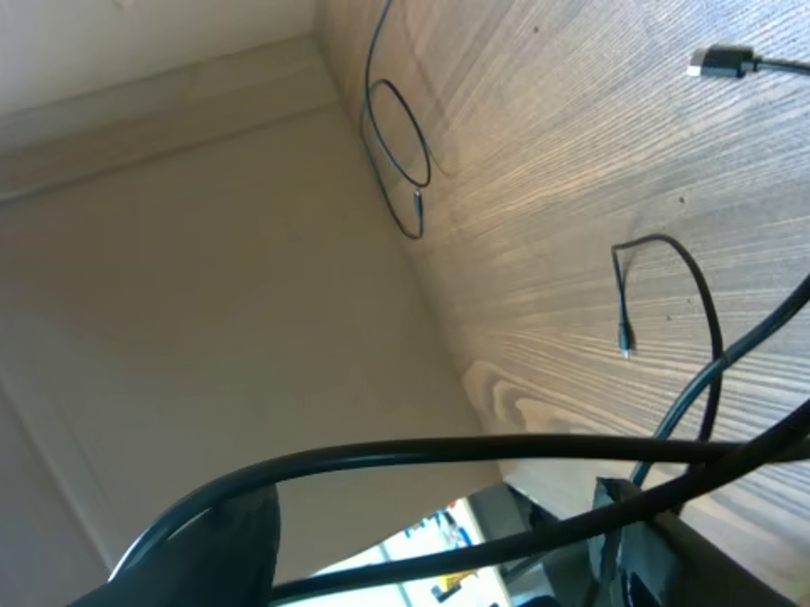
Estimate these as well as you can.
Q: Where does the small plug near 721,61 sit laterally compared with the fingertips?
A. right by 13.0 centimetres
B. left by 13.0 centimetres
A: A. right by 13.0 centimetres
Q: How far ahead of the fingertips, along the approach axis, is the small plug near 721,61?
A. 20.9 centimetres
B. 41.3 centimetres
A: A. 20.9 centimetres
Q: Looking through the wrist camera, do I go up or down to face the small plug near 721,61 head-on?
A. up
B. down
A: A. up
